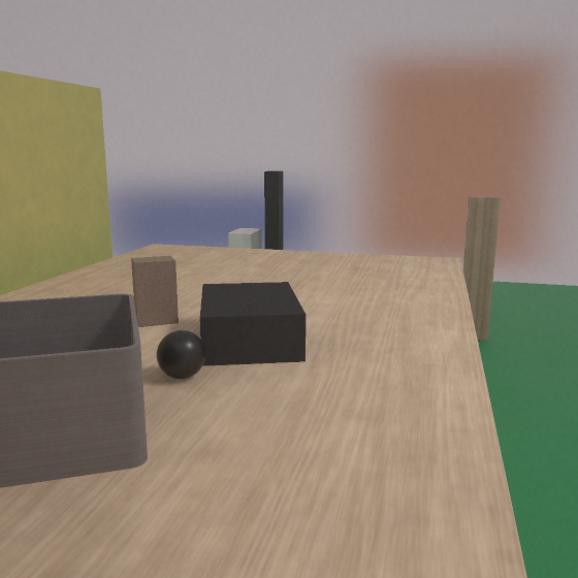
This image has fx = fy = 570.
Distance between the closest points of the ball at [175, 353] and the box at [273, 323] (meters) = 0.012 meters
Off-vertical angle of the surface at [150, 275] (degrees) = 0°
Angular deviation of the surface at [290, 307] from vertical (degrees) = 90°
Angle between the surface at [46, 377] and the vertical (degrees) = 0°
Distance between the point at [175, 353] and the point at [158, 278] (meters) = 0.285 meters
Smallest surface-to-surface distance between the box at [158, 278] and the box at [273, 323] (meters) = 0.047 meters
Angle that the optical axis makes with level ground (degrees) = 14°
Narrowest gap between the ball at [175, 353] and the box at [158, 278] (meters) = 0.220 meters
